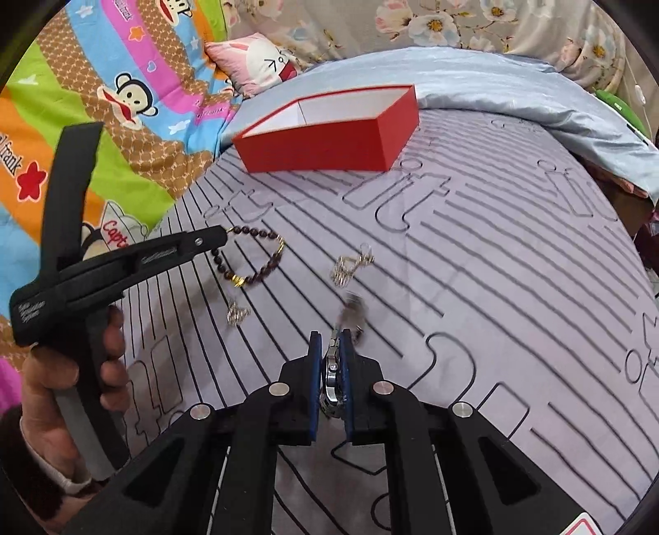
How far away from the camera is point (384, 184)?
246 millimetres

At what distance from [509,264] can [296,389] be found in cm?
16.6

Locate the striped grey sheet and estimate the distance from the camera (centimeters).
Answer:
[473, 288], 15.3 centimeters

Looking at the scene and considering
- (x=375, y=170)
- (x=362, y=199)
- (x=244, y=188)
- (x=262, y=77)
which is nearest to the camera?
(x=362, y=199)

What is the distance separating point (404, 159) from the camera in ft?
0.88

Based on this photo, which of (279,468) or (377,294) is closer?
(279,468)

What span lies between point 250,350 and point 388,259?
0.12 metres

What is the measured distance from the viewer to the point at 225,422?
0.06 m

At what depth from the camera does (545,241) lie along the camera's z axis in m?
0.15

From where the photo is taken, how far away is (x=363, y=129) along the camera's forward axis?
226 millimetres

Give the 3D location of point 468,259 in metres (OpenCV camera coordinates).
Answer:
(0.100, -0.013, 0.167)

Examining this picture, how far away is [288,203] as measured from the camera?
27.2 cm

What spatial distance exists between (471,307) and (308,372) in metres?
0.12

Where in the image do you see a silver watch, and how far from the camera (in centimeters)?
[333, 378], 9.7 centimeters

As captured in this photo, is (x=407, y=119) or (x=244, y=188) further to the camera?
(x=244, y=188)

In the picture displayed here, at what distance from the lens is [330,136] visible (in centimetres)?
24.9

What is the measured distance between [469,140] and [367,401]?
0.34 meters

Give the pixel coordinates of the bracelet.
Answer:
(265, 270)

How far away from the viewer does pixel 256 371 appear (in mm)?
161

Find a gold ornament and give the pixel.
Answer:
(350, 265)

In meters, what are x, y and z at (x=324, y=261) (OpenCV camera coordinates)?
(-0.005, -0.012, 0.205)
